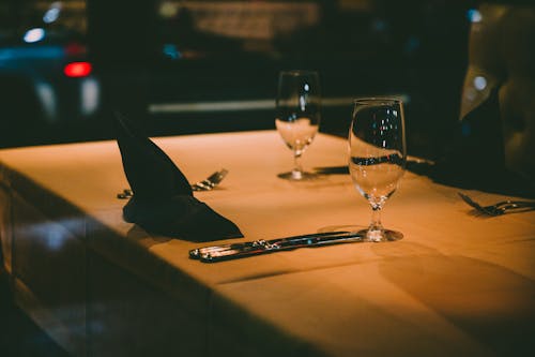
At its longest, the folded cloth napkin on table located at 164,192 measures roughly 20 cm.
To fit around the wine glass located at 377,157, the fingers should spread 7 cm.
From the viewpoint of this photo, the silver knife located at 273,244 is 141 cm away.
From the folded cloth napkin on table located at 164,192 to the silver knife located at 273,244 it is 20 cm.
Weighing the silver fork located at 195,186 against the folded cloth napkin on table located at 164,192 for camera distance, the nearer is the folded cloth napkin on table.
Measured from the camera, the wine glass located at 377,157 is 142 cm away.
